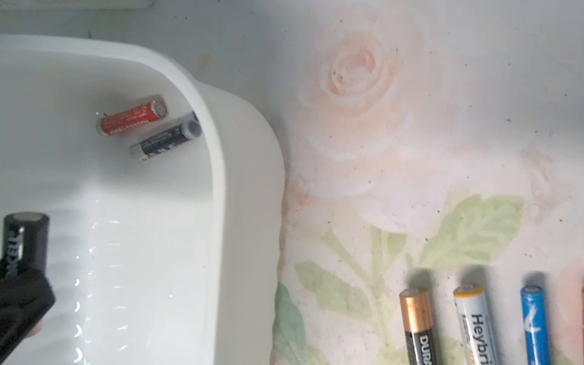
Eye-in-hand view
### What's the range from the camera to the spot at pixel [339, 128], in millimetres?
Approximately 205 mm

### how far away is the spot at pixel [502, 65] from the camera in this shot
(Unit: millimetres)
Approximately 164 mm

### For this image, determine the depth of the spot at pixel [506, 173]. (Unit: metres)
Approximately 0.166 m

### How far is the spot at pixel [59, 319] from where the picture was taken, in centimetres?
Approximately 28.8 cm

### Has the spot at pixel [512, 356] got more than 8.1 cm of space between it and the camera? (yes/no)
Yes

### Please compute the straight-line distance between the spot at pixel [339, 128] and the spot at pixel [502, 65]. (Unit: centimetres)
Approximately 8.3 cm

